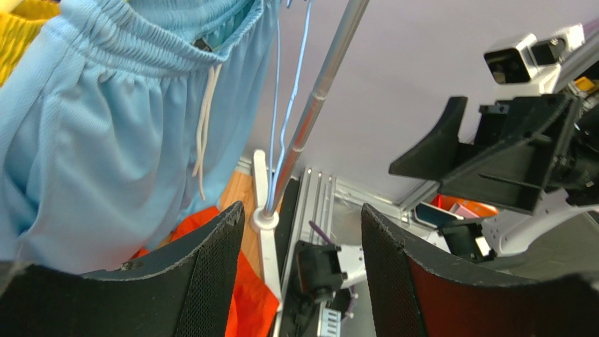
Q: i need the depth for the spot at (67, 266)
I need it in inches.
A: 12.6 in
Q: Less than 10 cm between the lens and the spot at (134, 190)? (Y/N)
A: N
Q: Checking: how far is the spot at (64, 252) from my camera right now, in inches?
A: 11.6 in
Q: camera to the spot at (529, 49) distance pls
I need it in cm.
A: 28.0 cm
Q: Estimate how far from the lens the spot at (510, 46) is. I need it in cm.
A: 28.5 cm
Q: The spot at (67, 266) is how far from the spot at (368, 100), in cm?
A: 55.6 cm
